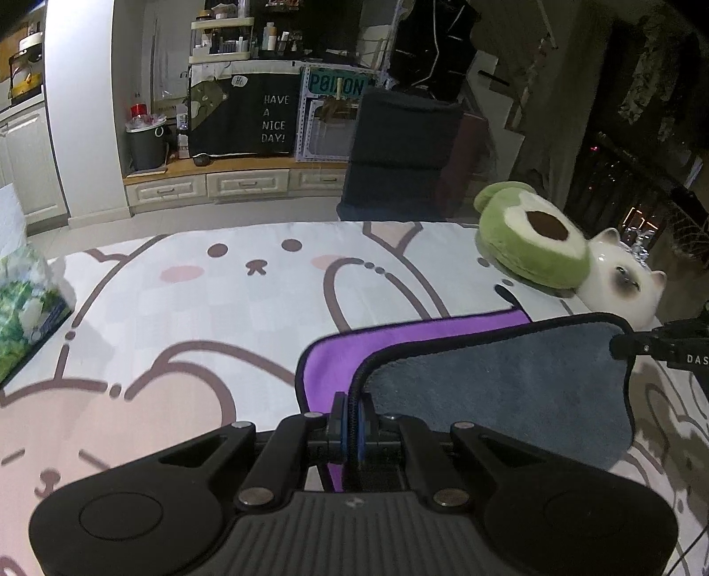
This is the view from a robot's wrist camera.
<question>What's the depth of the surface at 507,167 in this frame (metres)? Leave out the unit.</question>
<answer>2.08</answer>
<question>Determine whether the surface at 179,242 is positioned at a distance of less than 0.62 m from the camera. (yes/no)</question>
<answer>yes</answer>
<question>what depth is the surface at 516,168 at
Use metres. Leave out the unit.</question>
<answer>2.49</answer>
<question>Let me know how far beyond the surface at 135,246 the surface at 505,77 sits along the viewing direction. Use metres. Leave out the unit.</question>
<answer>1.16</answer>
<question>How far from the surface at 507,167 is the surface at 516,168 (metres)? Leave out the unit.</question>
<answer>0.57</answer>
